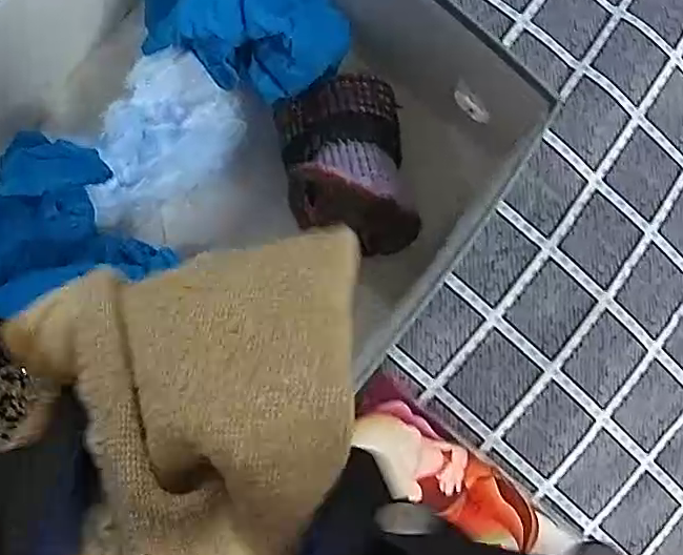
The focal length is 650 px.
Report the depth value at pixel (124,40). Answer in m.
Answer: 0.310 m
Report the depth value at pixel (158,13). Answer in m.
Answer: 0.262 m
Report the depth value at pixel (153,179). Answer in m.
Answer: 0.277 m
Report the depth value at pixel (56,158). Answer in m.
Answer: 0.245 m
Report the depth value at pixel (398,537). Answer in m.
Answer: 0.082 m
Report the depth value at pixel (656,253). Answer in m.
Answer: 0.306 m
